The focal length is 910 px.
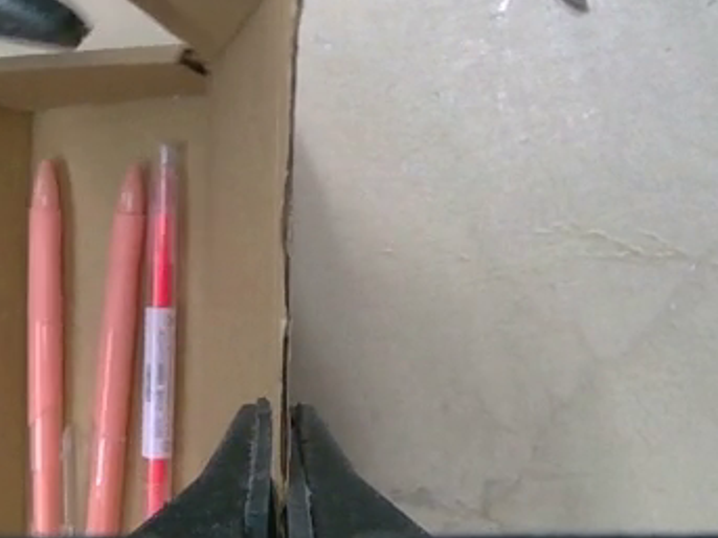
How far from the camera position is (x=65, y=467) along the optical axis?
296 millimetres

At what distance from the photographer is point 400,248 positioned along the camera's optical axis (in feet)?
0.957

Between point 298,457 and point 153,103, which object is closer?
point 298,457

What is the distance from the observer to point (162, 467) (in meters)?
0.292

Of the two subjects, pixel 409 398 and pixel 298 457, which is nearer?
pixel 298 457

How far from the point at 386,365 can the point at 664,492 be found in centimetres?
8.7

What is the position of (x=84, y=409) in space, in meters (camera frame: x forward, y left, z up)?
(0.297, 0.091, -0.046)

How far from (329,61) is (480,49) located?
0.167 feet

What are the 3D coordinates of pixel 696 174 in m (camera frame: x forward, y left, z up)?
(0.268, -0.096, 0.027)

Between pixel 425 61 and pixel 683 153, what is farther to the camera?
pixel 425 61

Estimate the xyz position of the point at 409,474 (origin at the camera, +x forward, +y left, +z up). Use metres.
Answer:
(0.283, -0.015, -0.063)

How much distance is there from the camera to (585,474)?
0.268m

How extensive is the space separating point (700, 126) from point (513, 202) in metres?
0.057

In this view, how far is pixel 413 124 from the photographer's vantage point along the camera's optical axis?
0.967ft

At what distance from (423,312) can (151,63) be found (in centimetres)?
11.2

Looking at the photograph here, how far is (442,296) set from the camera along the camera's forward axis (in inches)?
11.25

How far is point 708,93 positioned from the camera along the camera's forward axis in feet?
0.883

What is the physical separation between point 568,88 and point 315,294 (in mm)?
102

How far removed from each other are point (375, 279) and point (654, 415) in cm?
9.1

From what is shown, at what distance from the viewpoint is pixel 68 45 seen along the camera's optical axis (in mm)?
181

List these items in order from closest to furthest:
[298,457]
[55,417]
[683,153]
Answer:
[298,457], [683,153], [55,417]

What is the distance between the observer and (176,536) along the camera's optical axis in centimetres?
8.7

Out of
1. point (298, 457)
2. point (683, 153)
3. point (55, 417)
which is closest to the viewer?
point (298, 457)
